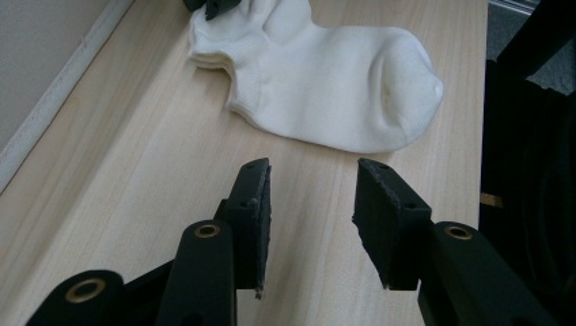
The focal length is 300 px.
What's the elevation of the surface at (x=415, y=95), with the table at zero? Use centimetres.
2.1 cm
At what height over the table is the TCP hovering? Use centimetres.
4.7 cm
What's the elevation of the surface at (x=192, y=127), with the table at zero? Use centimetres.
0.0 cm
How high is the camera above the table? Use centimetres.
15.5 cm
